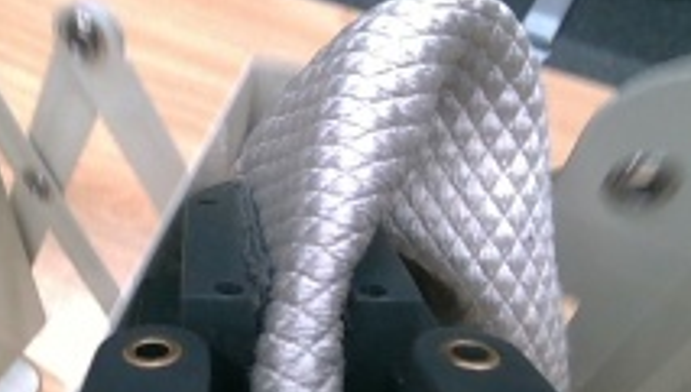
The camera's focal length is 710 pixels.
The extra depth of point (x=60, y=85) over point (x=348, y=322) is 2.0in.
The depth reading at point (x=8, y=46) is 13.5in.
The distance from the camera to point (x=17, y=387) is 8.8in.
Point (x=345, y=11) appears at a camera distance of 15.4in.
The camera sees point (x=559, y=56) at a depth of 57.3in.
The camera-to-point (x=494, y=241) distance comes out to 4.0in.
